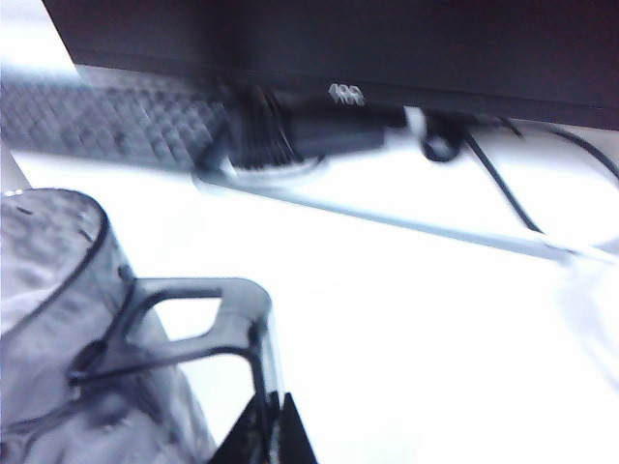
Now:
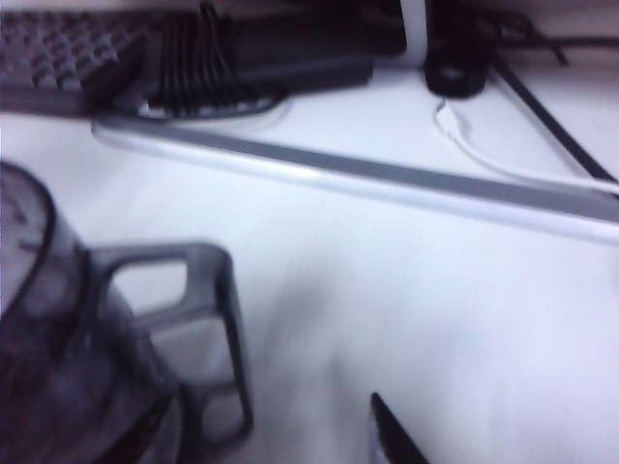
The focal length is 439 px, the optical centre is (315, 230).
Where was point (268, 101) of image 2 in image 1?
[311, 162]
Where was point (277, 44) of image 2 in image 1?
[319, 124]
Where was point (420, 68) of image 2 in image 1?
[418, 138]
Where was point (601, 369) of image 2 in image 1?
[511, 333]
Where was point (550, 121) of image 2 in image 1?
[499, 182]
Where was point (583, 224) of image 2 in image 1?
[511, 252]
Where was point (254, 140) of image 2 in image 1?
[307, 192]
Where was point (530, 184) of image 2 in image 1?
[483, 225]
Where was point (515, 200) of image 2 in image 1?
[472, 237]
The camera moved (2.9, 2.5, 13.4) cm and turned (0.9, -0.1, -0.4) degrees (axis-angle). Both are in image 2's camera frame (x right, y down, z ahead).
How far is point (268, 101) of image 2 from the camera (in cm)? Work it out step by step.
Same point in image 1: (311, 162)
Lens distortion: small
With the camera's turn undone = (311, 162) rotated by (-0.9, 0.1, 0.4) degrees = (312, 169)
Shift in y = 169 − 101 = 68 px
Pixels from centre = 169 − 230 = -61 px
Depth = (focal length × move down − pixels from centre × move ahead) / shift = (439 × 2.5 − (-61) × 13.4) / 68 = (1097.5 − (-817.4)) / 68 = 1914.9 / 68 = 28.2 cm
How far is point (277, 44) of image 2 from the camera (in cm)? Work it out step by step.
Same point in image 1: (319, 124)
Lens distortion: small
With the camera's turn undone = (319, 124) rotated by (-0.9, 0.1, 0.4) degrees = (320, 131)
Shift in y = 131 − 44 = 87 px
Pixels from centre = 131 − 230 = -99 px
Depth = (focal length × move down − pixels from centre × move ahead) / shift = (439 × 2.5 − (-99) × 13.4) / 87 = (1097.5 − (-1326.6)) / 87 = 2424.1 / 87 = 27.9 cm
